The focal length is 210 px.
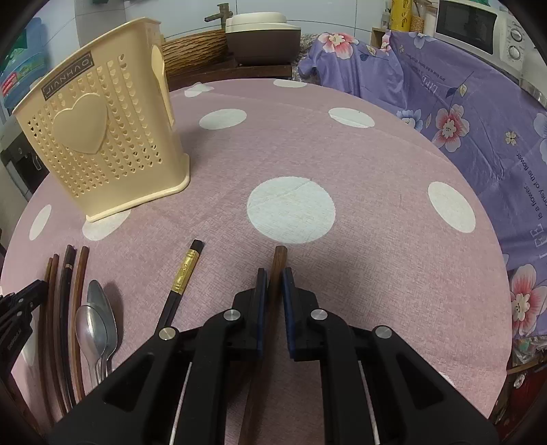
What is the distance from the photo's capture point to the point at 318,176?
7.38 inches

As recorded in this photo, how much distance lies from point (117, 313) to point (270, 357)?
11.4cm

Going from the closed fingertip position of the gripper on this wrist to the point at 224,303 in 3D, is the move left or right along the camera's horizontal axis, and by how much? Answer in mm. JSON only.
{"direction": "left", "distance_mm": 32}

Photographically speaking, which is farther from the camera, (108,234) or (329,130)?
(329,130)

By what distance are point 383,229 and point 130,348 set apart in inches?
8.10

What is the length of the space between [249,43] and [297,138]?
1.570 ft

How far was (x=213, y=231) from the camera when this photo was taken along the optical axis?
0.154 meters

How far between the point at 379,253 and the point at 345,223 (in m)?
0.036

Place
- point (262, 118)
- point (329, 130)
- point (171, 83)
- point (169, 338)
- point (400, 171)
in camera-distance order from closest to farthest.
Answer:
1. point (169, 338)
2. point (400, 171)
3. point (329, 130)
4. point (262, 118)
5. point (171, 83)

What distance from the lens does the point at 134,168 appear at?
149mm

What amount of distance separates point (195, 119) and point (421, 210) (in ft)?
1.035

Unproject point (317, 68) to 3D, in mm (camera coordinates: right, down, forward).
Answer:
(131, -454, 499)

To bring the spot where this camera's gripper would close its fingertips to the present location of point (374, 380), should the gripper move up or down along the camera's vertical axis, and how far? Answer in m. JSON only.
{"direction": "down", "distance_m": 0.020}

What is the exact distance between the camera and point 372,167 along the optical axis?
19.5 cm

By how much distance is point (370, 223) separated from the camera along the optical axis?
15.4 centimetres

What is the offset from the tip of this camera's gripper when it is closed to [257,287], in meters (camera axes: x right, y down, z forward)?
(-0.009, -0.003, -0.027)

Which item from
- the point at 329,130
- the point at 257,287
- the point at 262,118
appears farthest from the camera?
the point at 262,118

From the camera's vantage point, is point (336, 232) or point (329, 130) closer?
point (336, 232)

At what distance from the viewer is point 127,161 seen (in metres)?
0.139

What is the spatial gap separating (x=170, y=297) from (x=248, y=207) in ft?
0.297

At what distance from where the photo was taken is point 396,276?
126 millimetres

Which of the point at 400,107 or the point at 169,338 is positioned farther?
the point at 400,107

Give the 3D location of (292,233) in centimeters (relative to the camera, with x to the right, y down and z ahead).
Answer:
(1.3, 0.9, 15.1)

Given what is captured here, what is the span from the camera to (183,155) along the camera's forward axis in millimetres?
191

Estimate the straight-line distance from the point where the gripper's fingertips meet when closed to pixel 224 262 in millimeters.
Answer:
37

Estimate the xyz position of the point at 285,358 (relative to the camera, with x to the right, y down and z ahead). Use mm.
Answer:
(6, 77, 100)

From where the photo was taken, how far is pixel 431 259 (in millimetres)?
131
